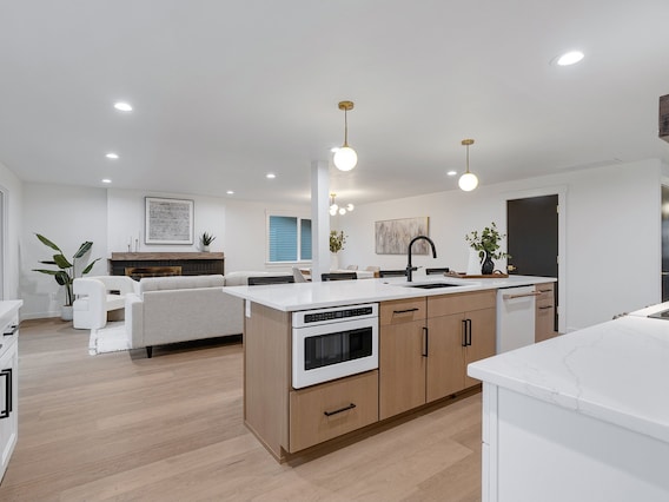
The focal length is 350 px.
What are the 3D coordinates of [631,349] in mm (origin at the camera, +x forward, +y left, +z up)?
(1038, -843, -279)

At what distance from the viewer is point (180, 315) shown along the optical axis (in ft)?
13.0

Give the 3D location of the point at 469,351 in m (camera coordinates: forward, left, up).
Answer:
(2.81, -1.05, -0.79)

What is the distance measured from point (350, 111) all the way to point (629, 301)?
446 cm

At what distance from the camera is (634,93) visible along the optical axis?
2710 millimetres

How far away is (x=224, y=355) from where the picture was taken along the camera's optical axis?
3982mm

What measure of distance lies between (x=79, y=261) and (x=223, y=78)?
19.1ft

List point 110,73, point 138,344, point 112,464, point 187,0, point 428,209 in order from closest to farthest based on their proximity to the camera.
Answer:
point 187,0, point 112,464, point 110,73, point 138,344, point 428,209

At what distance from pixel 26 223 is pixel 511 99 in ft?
24.5

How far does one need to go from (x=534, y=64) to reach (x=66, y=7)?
103 inches

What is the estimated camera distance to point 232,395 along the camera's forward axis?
2.88 m

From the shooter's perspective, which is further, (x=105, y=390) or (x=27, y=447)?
(x=105, y=390)

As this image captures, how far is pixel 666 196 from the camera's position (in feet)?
16.1

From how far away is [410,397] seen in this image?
242 cm

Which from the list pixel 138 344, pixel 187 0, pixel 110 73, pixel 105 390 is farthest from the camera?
pixel 138 344

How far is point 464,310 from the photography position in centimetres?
277

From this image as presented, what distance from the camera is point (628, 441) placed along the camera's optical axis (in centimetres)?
68

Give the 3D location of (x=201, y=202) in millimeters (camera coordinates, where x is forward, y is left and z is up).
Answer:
(7492, 2869, 1054)

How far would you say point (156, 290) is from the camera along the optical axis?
388 cm

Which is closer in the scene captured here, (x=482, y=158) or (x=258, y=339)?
(x=258, y=339)

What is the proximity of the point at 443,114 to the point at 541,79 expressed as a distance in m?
0.80

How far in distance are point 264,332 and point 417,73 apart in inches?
77.1

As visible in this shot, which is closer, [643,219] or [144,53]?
[144,53]
